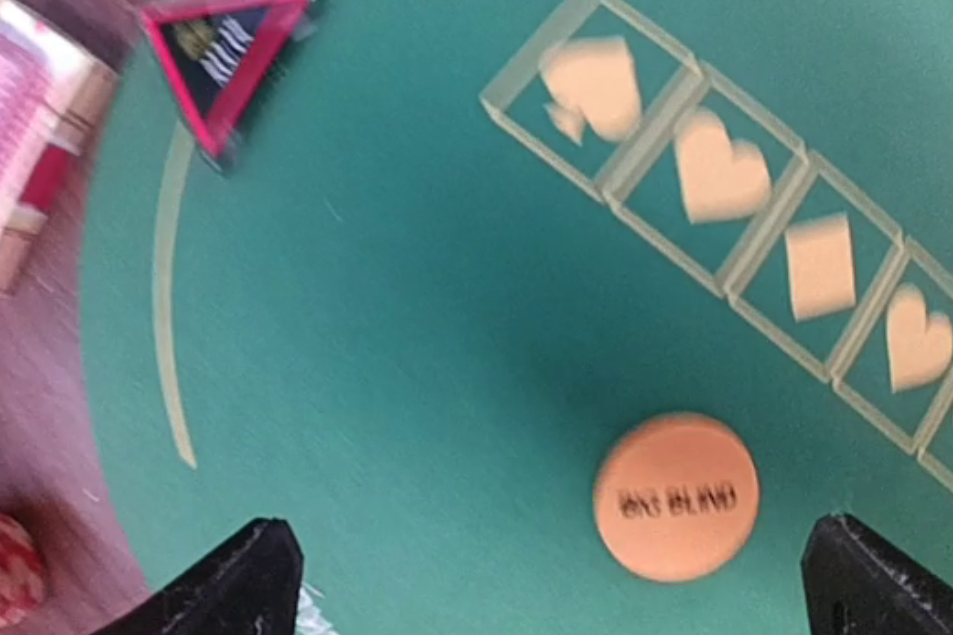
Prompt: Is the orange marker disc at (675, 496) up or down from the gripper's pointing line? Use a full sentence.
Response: In gripper coordinates, the vertical direction toward the orange marker disc at (675, 496) is down.

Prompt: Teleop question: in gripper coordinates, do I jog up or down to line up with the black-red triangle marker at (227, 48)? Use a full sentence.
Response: To aim directly at the black-red triangle marker at (227, 48), the end effector must shift, in its own frame, up.

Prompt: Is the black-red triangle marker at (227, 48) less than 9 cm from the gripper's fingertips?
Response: nope

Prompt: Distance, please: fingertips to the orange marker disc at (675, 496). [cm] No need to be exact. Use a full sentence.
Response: From the fingertips, the distance to the orange marker disc at (675, 496) comes to 9 cm.

